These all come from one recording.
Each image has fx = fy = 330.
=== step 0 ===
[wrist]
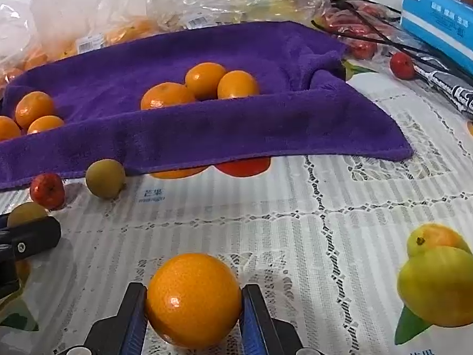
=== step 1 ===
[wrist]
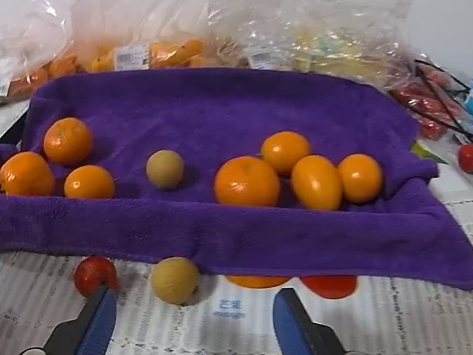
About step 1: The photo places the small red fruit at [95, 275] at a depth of 16.8 centimeters.
